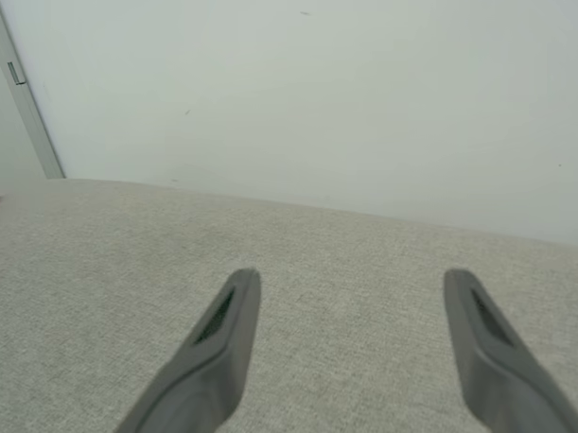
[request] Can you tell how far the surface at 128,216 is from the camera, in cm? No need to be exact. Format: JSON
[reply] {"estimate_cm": 45}
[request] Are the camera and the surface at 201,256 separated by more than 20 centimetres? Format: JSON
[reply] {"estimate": true}
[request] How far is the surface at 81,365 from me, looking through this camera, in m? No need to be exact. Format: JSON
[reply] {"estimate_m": 0.25}
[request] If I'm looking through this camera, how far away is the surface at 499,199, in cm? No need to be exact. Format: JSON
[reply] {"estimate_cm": 49}
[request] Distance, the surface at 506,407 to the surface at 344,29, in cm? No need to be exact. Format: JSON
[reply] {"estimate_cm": 51}
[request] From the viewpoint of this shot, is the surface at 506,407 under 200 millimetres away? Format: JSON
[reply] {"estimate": true}
